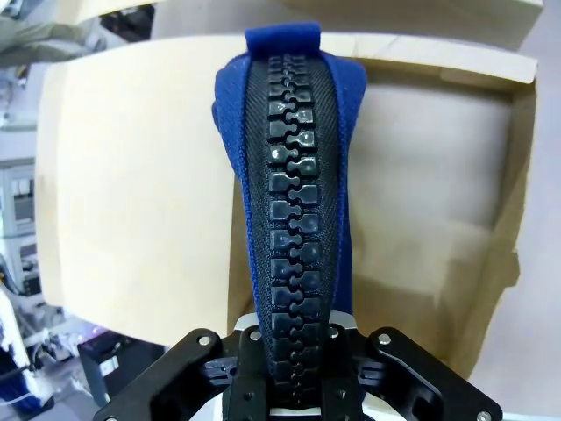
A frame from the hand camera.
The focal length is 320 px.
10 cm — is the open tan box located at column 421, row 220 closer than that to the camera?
nope
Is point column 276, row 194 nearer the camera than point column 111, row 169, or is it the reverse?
point column 276, row 194
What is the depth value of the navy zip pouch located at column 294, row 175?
8.2 cm
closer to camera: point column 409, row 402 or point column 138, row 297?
point column 409, row 402
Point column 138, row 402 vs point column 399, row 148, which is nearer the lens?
point column 138, row 402
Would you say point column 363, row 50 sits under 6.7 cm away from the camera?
nope
